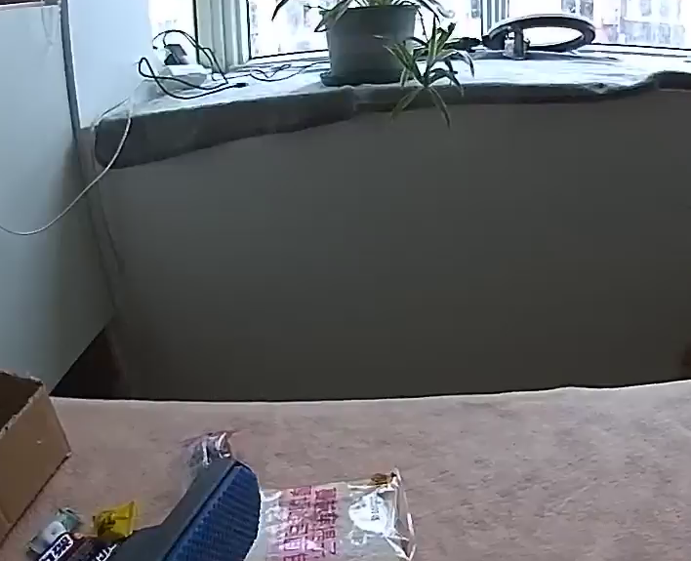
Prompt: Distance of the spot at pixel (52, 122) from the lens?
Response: Approximately 81.0 cm

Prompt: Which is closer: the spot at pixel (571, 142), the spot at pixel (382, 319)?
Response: The spot at pixel (571, 142)

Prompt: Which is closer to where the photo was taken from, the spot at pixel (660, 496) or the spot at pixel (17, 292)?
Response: The spot at pixel (660, 496)

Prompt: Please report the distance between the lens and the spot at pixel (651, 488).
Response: Approximately 33.2 cm

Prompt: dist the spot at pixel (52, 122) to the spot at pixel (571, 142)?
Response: Approximately 76.1 cm

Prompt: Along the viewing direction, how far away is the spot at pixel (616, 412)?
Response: Approximately 40.7 cm

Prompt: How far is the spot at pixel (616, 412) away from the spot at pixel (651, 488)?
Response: Approximately 8.4 cm

